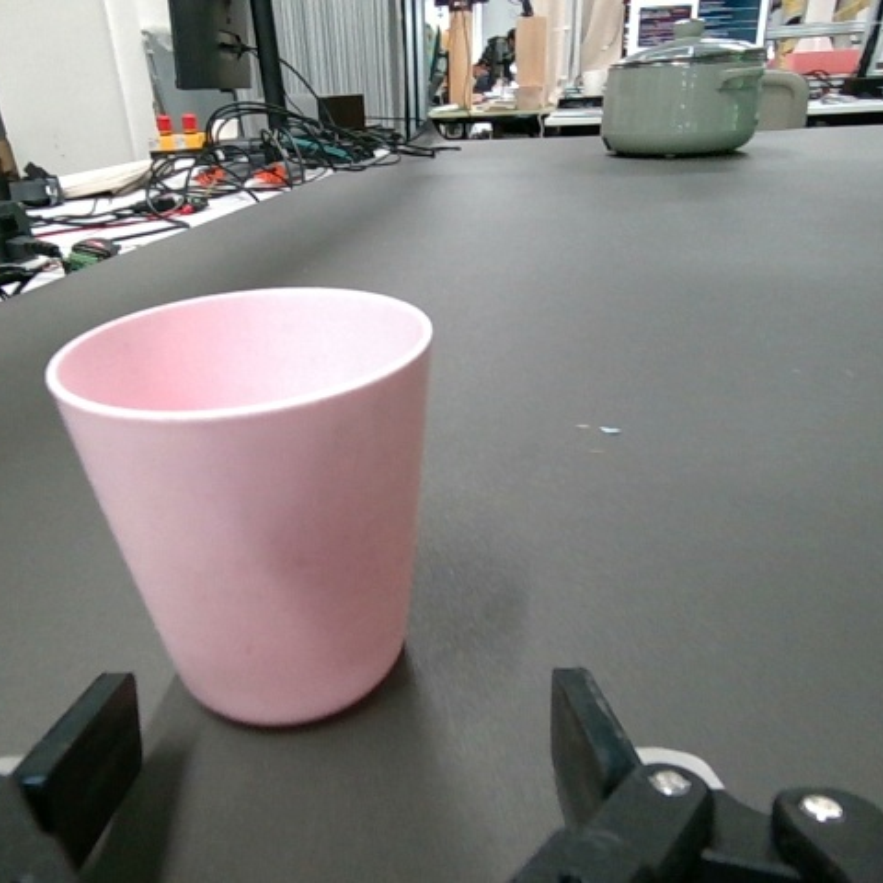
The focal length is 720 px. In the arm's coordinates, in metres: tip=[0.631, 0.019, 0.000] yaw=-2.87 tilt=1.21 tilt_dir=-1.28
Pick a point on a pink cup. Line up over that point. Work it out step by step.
Pink cup: at (247, 424)
Spot straight below the gripper: (349, 718)
Gap right in the picture ~ -0.006 m
Gap up in the picture ~ -0.019 m, ignoring height (the point only appears above the landing spot because of the viewpoint)
Picture right, in the arm's axes = (cos(yaw), sin(yaw)) = (cos(-2.87), sin(-2.87)) = (-0.963, -0.268)
Picture up, in the arm's axes = (-sin(yaw), cos(yaw)) = (0.268, -0.963)
Move = gap right * picture right + gap up * picture up = -0.006 * (-0.963, -0.268) + (-0.019) * (0.268, -0.963) = (0.001, 0.020) m
Goal = tip + move = (0.631, 0.019) + (0.001, 0.020) = (0.632, 0.039) m
Distance to move = sqrt(0.001**2 + 0.020**2) = 0.02002 m
Lined up already (within 0.02 m)? 0.02002 >= 0.02, so no
